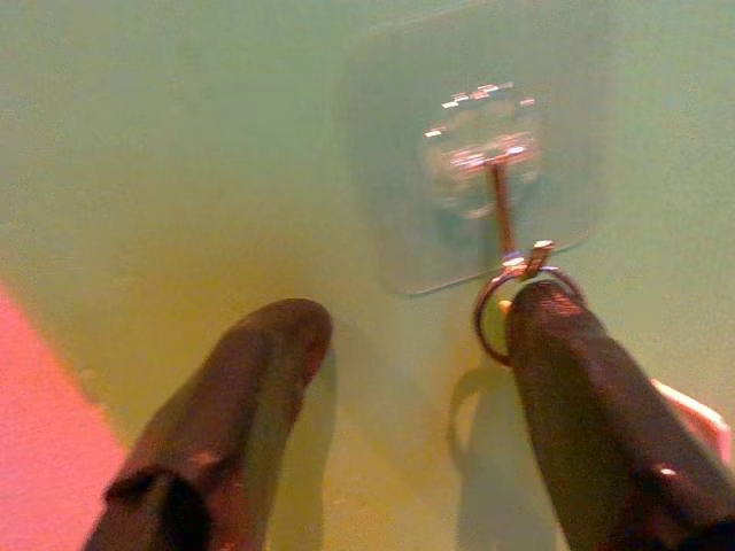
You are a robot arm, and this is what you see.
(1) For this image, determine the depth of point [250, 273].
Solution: 3.8 inches.
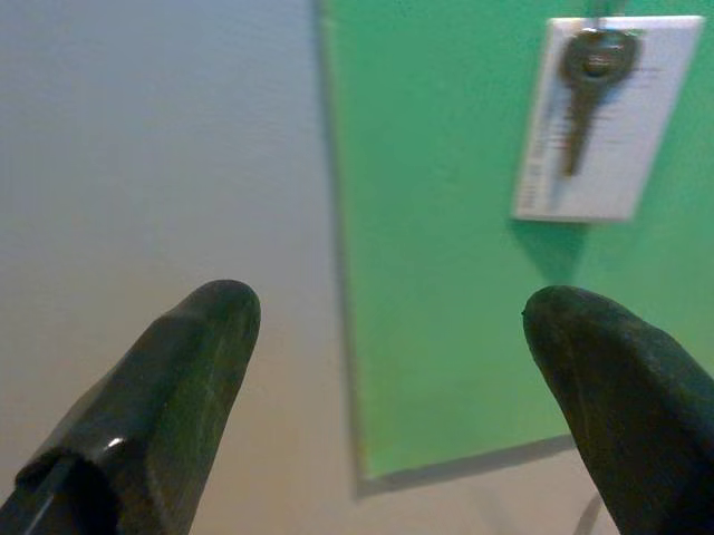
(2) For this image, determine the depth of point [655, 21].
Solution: 6.1 inches.
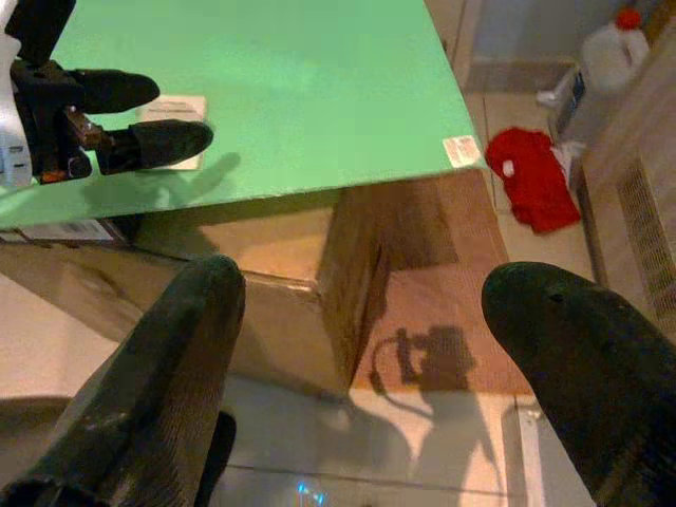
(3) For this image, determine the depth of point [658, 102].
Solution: 23.9 inches.
